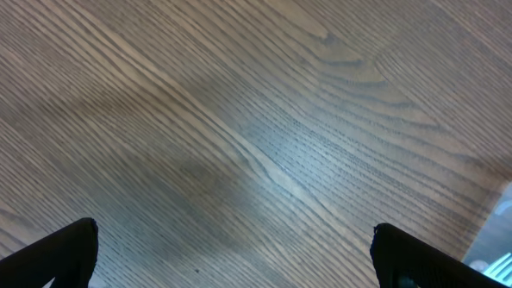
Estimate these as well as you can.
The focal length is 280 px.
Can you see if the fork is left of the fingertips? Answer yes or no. no
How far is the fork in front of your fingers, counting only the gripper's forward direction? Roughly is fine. 10 cm
